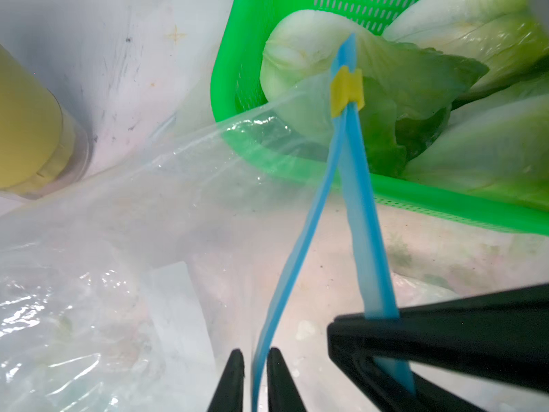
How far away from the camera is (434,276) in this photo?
0.26 metres

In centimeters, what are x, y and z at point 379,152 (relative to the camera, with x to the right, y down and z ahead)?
(7.3, -3.4, 17.3)

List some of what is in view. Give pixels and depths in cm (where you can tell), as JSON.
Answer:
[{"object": "yellow slider", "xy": [346, 91]}, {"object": "green basket", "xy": [450, 204], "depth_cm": 16.2}, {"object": "chinese cabbages", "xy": [503, 150], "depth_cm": 17.7}]

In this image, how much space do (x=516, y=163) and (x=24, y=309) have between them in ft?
1.37

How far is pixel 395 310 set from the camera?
0.255 feet

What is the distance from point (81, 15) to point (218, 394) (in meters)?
0.43

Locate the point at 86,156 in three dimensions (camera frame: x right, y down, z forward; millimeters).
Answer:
(-207, -51, 239)

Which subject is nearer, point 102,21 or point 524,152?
point 524,152

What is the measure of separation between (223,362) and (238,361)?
0.524ft

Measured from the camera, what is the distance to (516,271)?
0.877 feet

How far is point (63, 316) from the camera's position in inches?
7.72

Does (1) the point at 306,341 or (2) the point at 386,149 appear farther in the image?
(1) the point at 306,341

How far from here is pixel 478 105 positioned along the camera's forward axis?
19.8 cm

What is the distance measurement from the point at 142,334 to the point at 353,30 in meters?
0.31

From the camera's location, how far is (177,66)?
28.8cm

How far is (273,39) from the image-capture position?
0.22 meters

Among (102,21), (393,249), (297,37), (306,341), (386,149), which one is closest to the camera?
(386,149)

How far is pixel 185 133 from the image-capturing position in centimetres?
26.6
